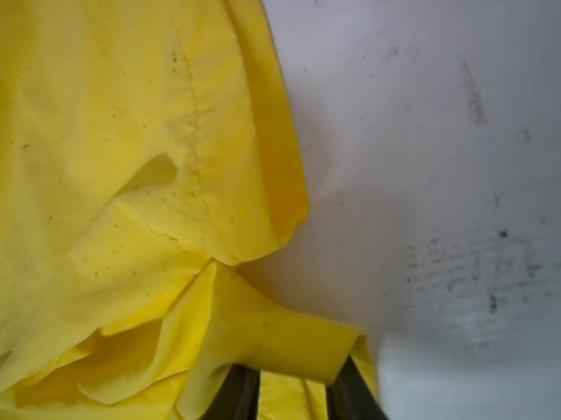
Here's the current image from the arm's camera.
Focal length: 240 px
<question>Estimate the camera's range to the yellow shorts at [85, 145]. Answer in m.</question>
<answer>0.140</answer>
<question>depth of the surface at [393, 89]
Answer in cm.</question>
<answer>8.6</answer>
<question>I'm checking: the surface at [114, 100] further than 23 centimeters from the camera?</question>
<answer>Nope</answer>
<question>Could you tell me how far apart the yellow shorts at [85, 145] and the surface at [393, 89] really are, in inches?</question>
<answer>6.4</answer>
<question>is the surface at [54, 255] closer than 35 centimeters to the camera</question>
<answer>Yep</answer>
